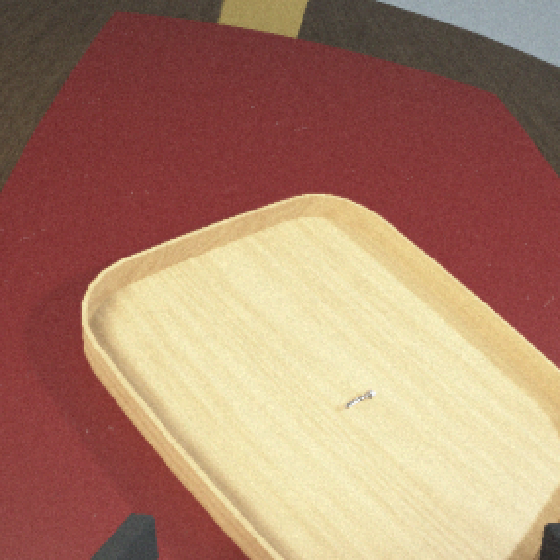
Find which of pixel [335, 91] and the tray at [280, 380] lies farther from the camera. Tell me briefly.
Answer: Pixel [335, 91] sits farther back.
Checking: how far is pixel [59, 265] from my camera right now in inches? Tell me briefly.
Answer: Roughly 13.5 inches.
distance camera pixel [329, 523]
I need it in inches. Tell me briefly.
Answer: Depth: 9.9 inches.
